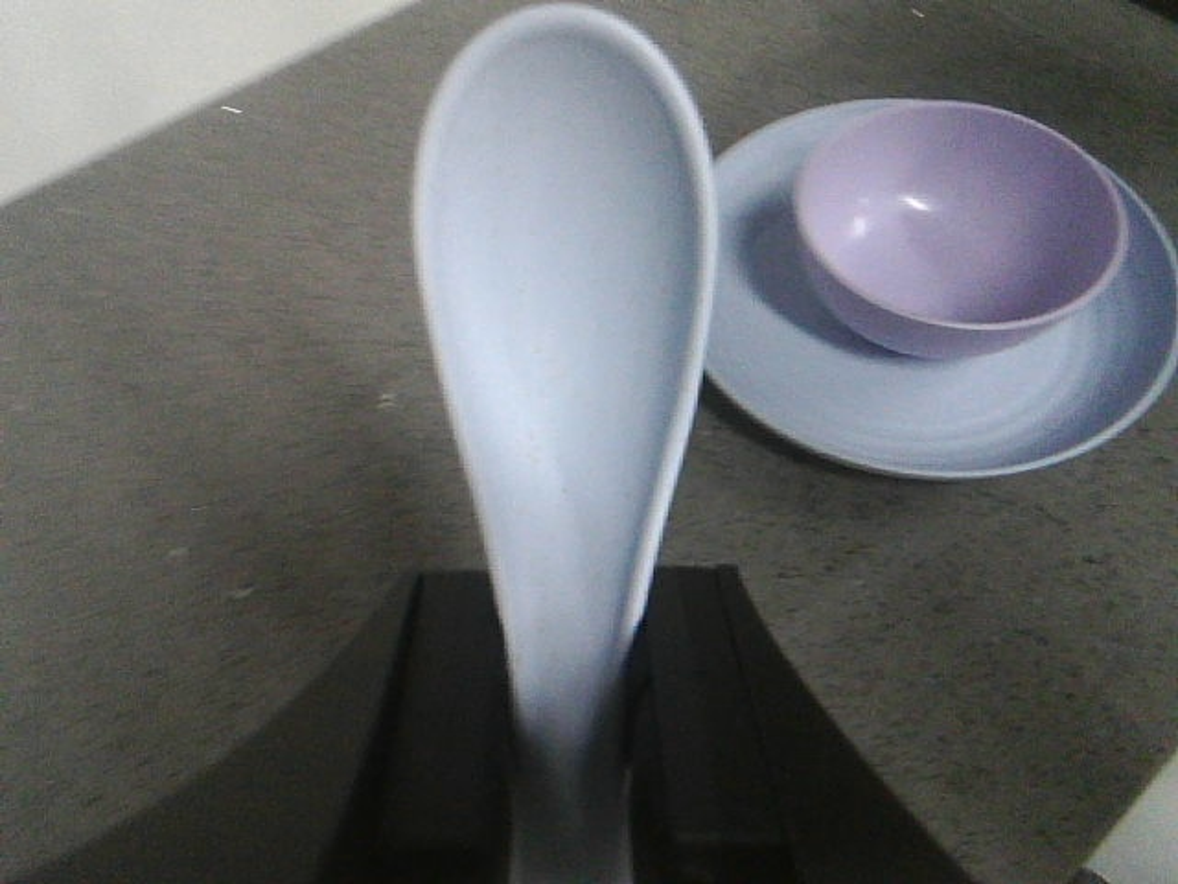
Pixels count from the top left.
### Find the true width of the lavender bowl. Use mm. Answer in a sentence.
I'd put it at 133 millimetres.

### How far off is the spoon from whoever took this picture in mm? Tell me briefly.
Roughly 114 millimetres from the viewpoint.

